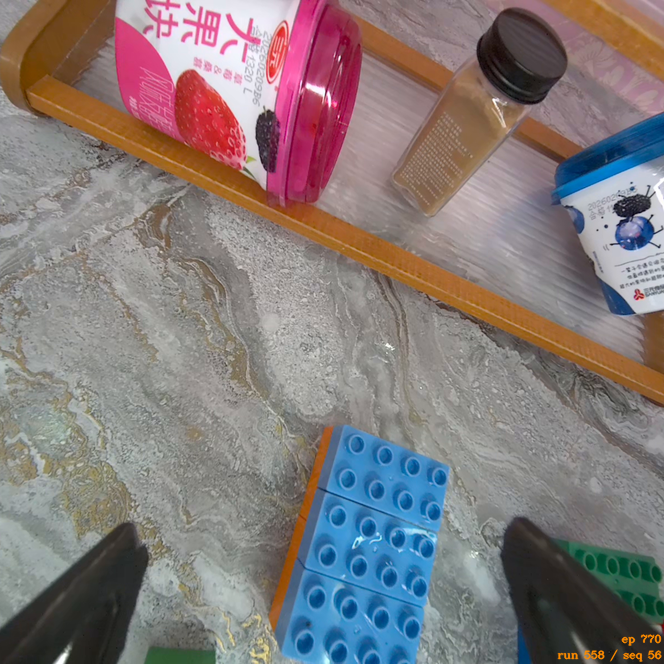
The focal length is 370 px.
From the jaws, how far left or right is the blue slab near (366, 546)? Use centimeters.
right 2 centimetres

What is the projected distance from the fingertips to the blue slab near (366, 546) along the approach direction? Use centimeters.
5 centimetres

